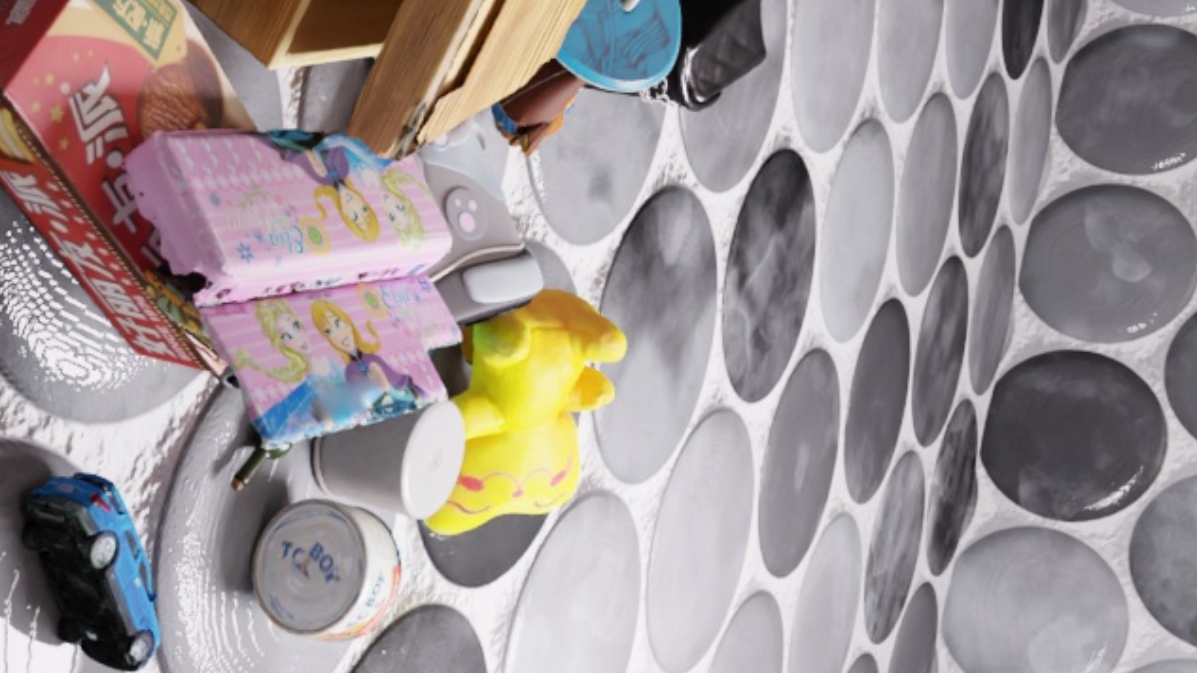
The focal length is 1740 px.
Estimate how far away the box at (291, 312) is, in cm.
89.1
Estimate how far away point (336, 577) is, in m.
1.05
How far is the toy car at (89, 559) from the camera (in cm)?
91.5
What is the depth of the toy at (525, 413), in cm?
122.1
